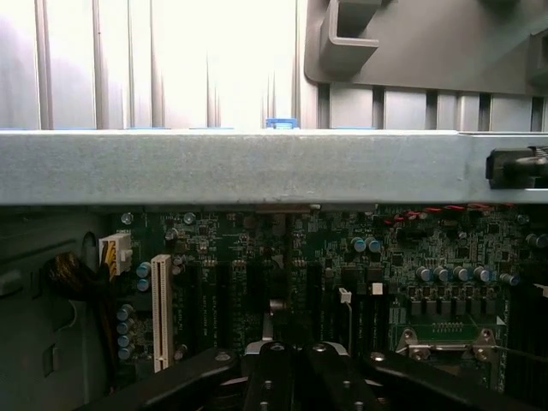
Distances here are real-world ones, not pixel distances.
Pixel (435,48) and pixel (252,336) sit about 24 cm from each other.
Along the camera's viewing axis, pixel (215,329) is 23 cm out.
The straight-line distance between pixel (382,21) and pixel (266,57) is 8 cm.
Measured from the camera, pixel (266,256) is 23 cm away.
